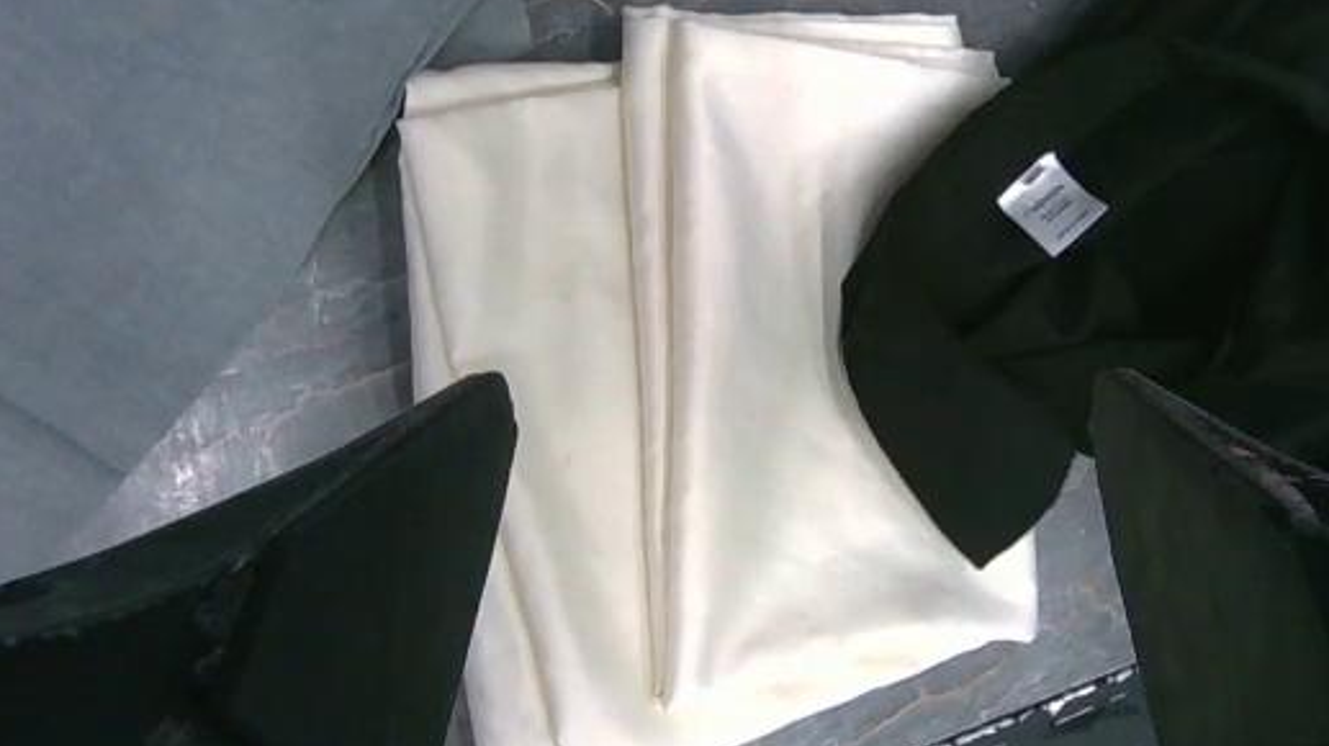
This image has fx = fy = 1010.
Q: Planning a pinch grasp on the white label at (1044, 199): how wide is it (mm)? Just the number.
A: 33
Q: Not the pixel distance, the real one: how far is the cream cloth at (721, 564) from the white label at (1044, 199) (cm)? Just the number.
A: 18.0
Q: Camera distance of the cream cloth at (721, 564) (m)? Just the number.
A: 0.336
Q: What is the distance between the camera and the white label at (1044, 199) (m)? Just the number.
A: 0.385
